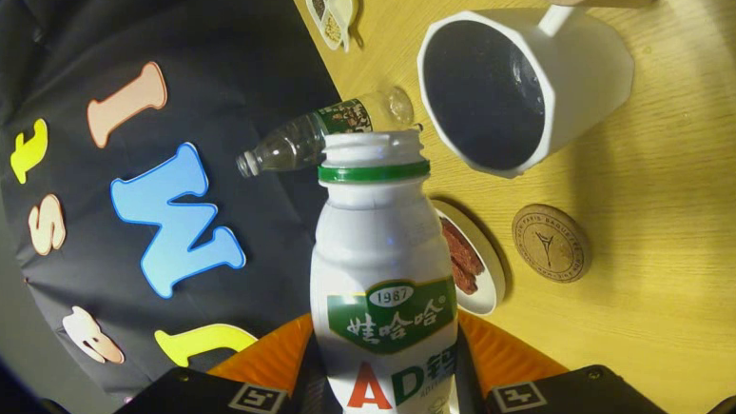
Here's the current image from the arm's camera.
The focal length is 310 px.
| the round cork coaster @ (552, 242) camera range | 10.0 inches. |
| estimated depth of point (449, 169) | 14.4 inches. |
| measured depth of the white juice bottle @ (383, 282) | 3.6 inches. |
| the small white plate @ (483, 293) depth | 16.0 inches. |
